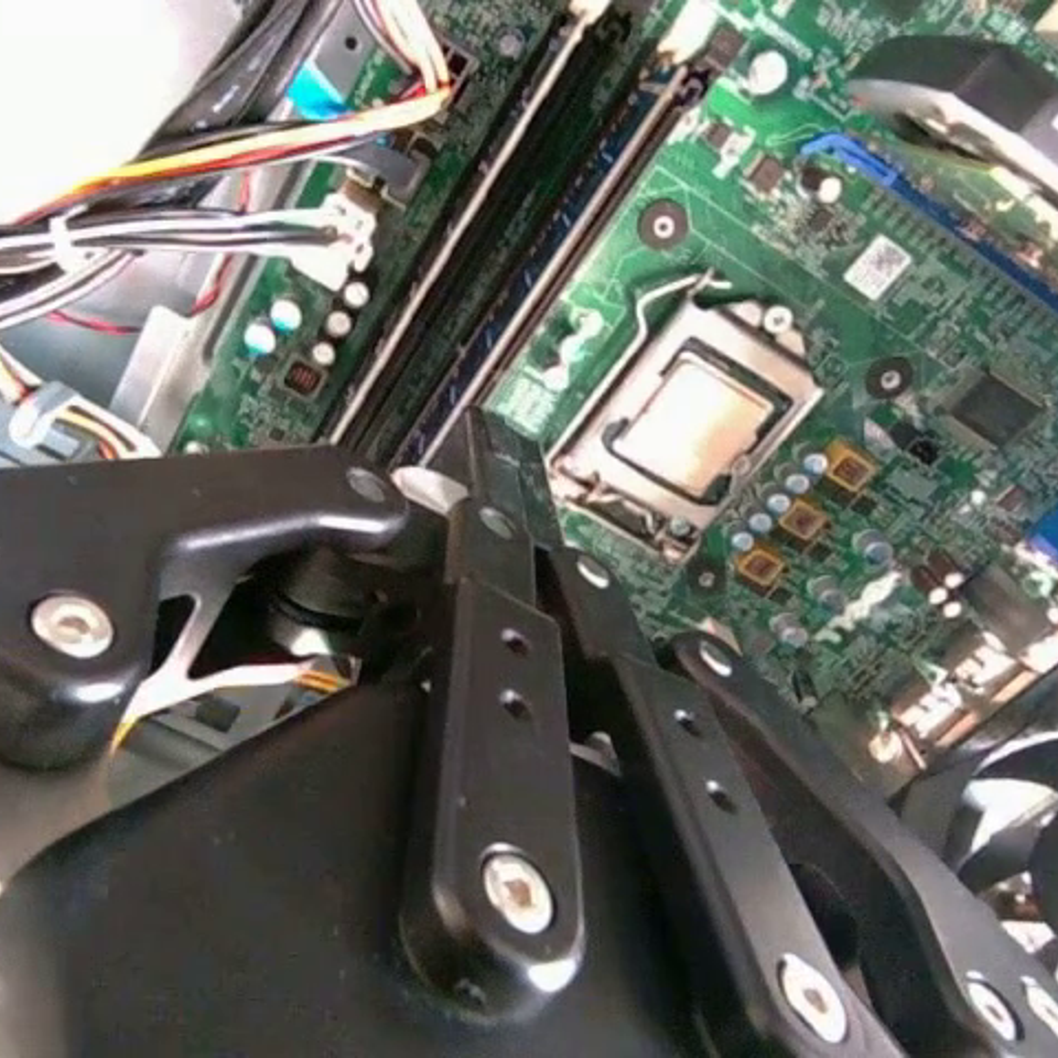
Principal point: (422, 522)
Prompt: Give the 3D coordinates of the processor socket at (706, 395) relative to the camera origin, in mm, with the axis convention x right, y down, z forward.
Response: (74, -33, 229)

